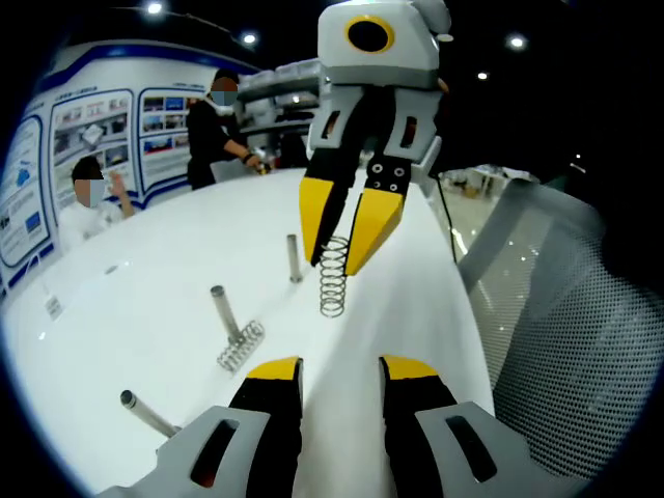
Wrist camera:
Query: I want to know how far the spot at (248, 97) is from the camera. Use cm.
Result: About 221.1 cm.
Query: How far away does the spot at (355, 229) sit from the point where this was shot? Use cm.
Result: About 10.8 cm.
Query: Which is further into the scene, the spot at (183, 394) or the spot at (387, 288)?
Result: The spot at (387, 288).
